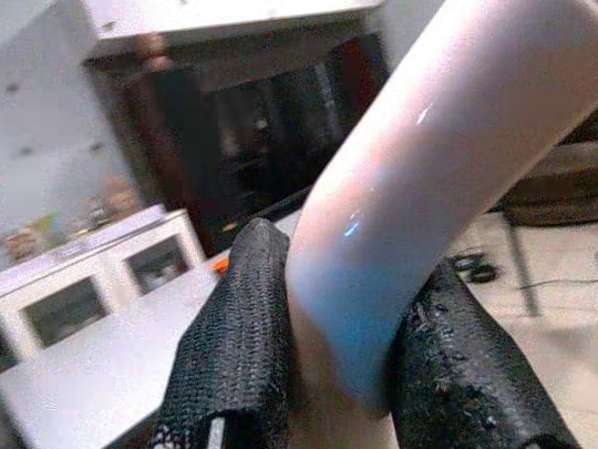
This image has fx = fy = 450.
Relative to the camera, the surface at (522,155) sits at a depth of 6 cm.
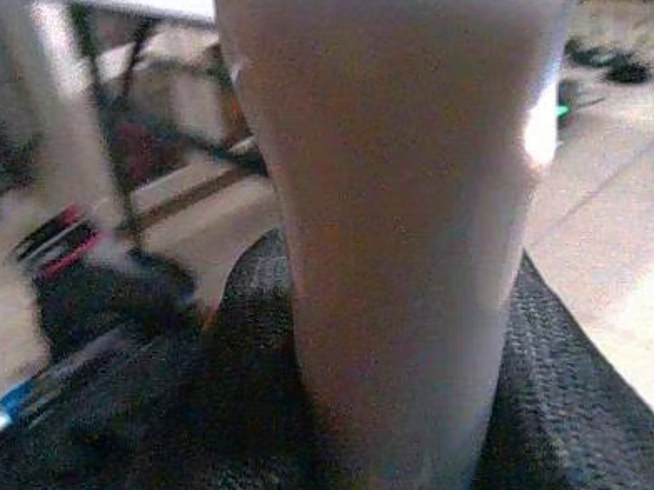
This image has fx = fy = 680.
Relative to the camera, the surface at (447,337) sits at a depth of 6 cm.
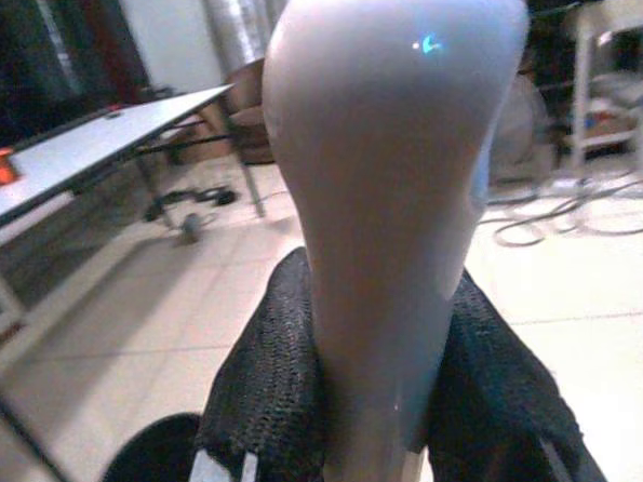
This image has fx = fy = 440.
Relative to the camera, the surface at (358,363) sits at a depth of 6 cm.
